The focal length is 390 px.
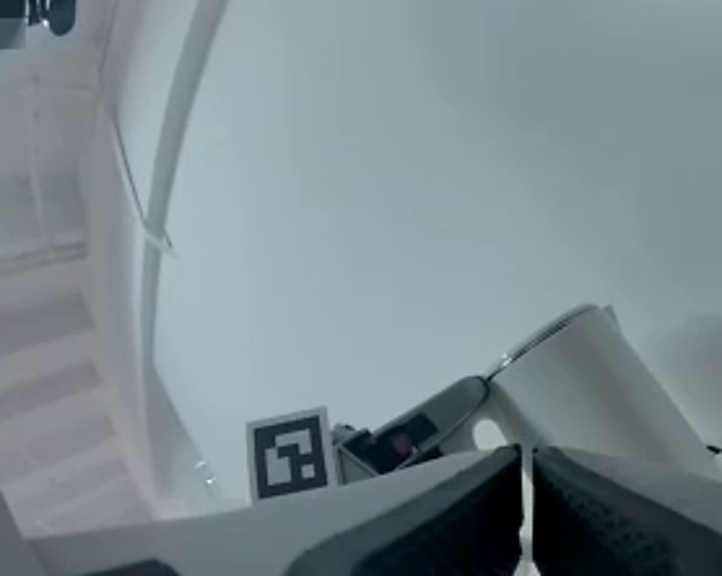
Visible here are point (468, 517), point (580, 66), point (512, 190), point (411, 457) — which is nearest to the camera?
point (468, 517)

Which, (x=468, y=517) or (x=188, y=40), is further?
(x=188, y=40)

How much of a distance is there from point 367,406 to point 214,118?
78.4 cm

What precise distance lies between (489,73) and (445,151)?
0.386ft

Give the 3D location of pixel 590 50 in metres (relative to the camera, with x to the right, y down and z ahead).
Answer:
(0.224, -0.259, 0.323)

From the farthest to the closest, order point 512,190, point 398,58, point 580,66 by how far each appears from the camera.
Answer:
point 398,58, point 512,190, point 580,66

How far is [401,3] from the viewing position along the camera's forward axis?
502 millimetres

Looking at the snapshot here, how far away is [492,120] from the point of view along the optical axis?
1.427 ft

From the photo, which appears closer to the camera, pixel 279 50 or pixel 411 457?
pixel 411 457

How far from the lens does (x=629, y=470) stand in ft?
0.247

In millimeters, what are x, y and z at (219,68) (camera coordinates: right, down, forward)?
(-381, -520, 948)

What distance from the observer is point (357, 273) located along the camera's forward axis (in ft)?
2.253

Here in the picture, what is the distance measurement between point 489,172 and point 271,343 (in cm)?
70.5

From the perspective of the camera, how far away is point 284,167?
0.788m

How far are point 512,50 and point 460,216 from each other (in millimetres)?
221

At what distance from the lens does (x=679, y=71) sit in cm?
25.9

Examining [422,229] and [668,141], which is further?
[422,229]

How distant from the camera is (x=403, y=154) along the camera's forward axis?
1.812 feet

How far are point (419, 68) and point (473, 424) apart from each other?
0.461 meters

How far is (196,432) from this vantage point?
6.045 feet

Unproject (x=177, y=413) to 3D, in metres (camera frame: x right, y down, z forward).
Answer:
(-0.922, 0.605, 2.013)

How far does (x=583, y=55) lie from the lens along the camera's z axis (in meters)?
0.331

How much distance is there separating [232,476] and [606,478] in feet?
5.911
